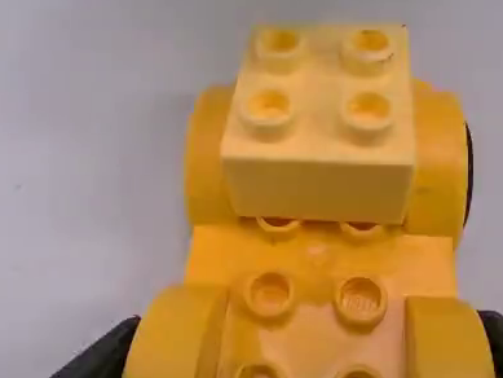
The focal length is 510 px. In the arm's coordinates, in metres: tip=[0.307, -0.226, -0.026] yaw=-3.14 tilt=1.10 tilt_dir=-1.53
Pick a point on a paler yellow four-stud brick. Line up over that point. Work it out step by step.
Paler yellow four-stud brick: pixel (320, 148)
Going straight down, the gripper lands at: (311, 342)
Offset right in the picture ≈ 0.004 m
Offset up in the picture ≈ 0.023 m
Picture right, in the arm's axes = (cos(yaw), sin(yaw)) = (cos(-3.14), sin(-3.14)) = (-1.000, -0.002)
Picture up, in the arm's axes = (-sin(yaw), cos(yaw)) = (0.002, -1.000)
Move = offset right × picture right + offset up × picture up = 0.004 × (-1.000, -0.002) + 0.023 × (0.002, -1.000) = (-0.004, -0.023) m
Goal = tip + move = (0.307, -0.226) + (-0.004, -0.023) = (0.303, -0.249) m
Length of the move = √((-0.004)² + (-0.023)²) = 0.023 m
Lined up before moving (within 0.02 m)? 0.023 ≥ 0.02, so no
